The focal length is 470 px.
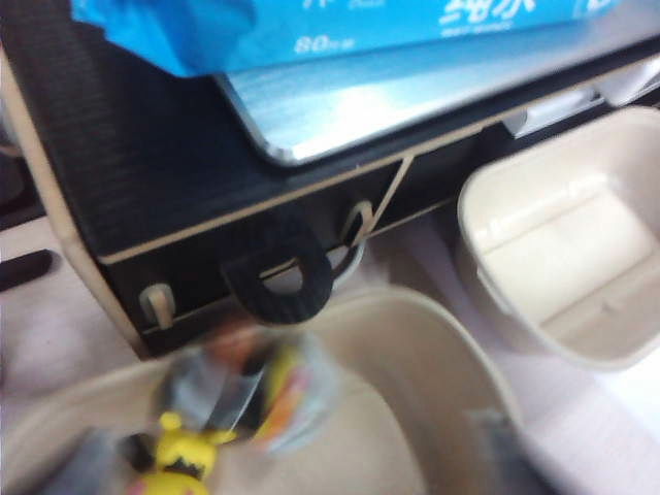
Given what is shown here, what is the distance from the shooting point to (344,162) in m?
0.15

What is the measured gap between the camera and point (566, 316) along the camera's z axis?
26.6cm

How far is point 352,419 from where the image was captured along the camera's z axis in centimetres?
21.8

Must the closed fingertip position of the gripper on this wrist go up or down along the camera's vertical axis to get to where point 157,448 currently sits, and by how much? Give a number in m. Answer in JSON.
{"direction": "down", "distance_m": 0.037}

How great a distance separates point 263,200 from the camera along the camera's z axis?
134 millimetres

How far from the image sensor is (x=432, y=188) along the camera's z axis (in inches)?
9.08

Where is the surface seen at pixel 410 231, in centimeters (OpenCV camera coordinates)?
(4.2, -1.0, 27.3)

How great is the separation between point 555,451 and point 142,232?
219 mm

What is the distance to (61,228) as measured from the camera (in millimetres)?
113

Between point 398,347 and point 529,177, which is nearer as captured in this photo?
point 398,347

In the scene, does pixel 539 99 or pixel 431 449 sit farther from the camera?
pixel 431 449

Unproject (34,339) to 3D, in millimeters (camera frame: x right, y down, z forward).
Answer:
(-134, 40, 207)

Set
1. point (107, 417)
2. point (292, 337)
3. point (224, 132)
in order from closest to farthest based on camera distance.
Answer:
1. point (224, 132)
2. point (107, 417)
3. point (292, 337)

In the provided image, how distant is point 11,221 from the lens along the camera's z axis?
0.22 metres

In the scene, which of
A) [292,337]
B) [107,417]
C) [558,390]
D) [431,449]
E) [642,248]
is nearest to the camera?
[107,417]

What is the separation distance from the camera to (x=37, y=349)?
0.21 m

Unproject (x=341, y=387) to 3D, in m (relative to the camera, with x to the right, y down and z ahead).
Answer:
(0.001, 0.066, 0.223)

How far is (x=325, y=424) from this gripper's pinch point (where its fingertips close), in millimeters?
127

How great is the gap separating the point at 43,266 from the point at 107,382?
93mm

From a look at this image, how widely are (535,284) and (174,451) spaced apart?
20.7 centimetres

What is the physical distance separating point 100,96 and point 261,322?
0.08m

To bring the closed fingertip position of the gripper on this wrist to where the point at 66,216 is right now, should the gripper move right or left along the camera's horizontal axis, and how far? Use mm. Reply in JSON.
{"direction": "left", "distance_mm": 57}

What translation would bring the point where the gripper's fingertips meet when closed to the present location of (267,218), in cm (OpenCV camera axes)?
(-1.4, -4.8, 5.6)

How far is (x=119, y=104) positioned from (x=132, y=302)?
60 millimetres

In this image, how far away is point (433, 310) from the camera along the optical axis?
201 mm

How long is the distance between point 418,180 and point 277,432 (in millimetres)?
127

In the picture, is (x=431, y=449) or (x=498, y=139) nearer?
(x=431, y=449)
